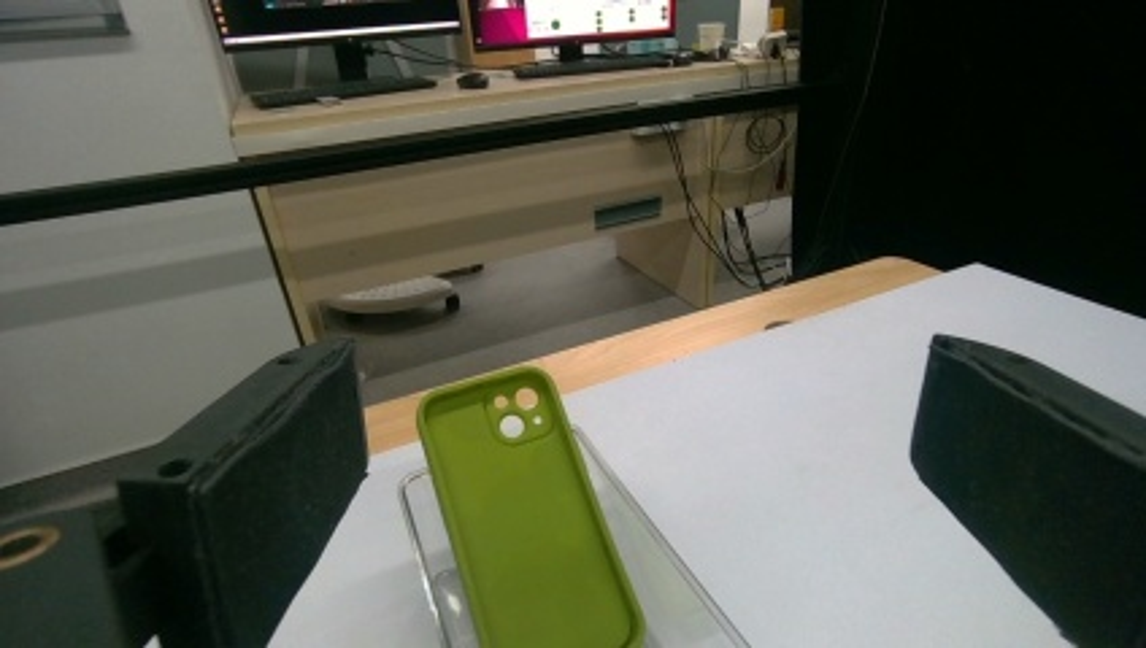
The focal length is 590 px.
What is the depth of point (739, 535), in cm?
34.3
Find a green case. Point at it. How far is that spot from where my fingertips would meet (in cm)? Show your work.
Where the fingertips would meet: at (624, 361), depth ≈ 11.4 cm
Green case: at (547, 587), depth ≈ 28.1 cm
Forward = object depth − fingertip depth = 28.1 − 11.4 = 16.7 cm
Right of the fingertips ≈ -2.3 cm
Down from the fingertips ≈ 12.0 cm
Distance = √(forward² + right² + down²) = √(16.7² + (-2.3)² + 12.0²) = 20.7 cm
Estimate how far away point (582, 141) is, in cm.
148.7
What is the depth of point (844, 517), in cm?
35.0
